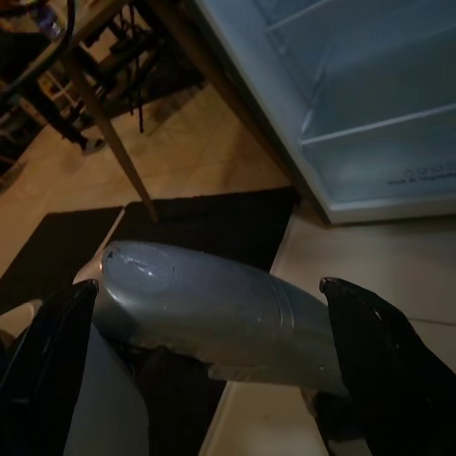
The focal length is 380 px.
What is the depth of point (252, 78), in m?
0.74
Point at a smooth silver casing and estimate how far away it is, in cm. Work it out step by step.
Pixel: (207, 308)
Endpoints: (203, 361), (236, 262)
Size in the image = √((236 - 203)² + (361 - 262)²) = 104 px
Real size ≈ 8.7 cm
Depth = focal length · real size / size in the image = 380 · 8.7 / 104 = 31.8 cm
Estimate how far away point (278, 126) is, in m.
0.80
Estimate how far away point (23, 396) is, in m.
0.07
